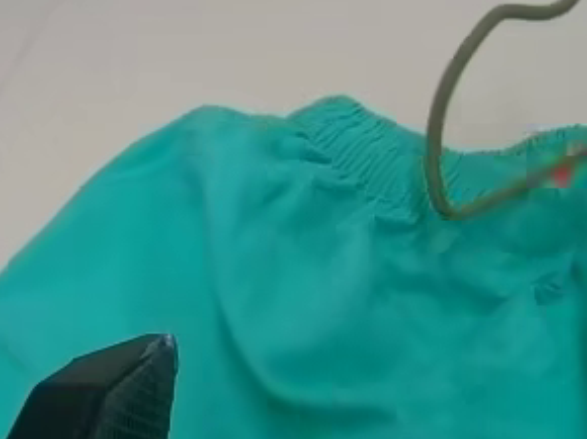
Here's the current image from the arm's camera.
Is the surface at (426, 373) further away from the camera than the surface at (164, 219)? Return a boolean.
False
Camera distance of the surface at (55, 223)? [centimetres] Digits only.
28.6
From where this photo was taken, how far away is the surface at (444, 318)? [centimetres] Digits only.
22.0
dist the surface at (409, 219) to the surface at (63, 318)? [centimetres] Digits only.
11.4
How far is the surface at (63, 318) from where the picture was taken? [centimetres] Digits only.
25.2
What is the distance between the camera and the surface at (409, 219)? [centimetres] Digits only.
25.6
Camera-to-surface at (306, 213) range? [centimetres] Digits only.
25.7
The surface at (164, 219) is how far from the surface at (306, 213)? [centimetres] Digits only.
4.9
